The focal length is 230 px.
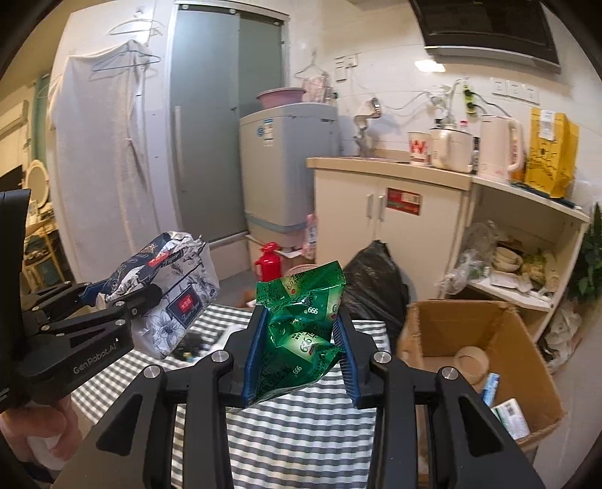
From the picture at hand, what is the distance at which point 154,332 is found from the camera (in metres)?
0.148

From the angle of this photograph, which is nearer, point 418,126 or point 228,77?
point 418,126

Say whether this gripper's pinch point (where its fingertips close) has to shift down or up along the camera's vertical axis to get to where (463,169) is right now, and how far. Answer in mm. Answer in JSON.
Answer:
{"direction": "up", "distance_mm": 326}

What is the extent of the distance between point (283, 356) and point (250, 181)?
135.9 centimetres

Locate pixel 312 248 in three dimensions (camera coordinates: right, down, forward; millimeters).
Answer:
(62, -21, 1254)

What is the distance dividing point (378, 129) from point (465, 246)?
82.3cm

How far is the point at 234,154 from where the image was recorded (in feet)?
4.472

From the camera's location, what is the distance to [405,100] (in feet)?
3.110

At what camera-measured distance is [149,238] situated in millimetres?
1102

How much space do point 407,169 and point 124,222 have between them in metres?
1.335

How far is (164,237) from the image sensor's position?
0.205 metres

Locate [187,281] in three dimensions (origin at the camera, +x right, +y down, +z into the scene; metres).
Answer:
(-0.105, 0.026, 0.197)

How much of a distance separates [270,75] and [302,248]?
51.60 inches

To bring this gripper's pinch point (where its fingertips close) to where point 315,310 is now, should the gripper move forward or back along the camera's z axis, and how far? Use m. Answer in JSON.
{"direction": "back", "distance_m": 0.022}

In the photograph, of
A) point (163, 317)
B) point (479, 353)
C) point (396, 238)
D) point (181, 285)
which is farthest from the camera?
point (396, 238)

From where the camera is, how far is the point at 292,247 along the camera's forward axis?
1308 millimetres

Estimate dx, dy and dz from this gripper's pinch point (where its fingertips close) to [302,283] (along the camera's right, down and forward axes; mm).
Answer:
(0, -21, -8)

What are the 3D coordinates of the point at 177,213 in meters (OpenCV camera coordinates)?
(-0.739, -0.232, 1.239)

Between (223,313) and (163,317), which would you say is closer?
(163,317)

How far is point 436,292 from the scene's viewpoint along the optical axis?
77.7 cm

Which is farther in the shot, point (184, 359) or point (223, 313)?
point (223, 313)

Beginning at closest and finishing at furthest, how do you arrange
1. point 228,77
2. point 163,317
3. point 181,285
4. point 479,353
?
point 163,317, point 181,285, point 479,353, point 228,77

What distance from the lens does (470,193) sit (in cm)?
59.3

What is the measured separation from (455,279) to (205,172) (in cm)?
139.4

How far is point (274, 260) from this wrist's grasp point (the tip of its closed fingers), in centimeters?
108.7

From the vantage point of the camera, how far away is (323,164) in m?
1.003

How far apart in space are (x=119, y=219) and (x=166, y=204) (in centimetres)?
30.1
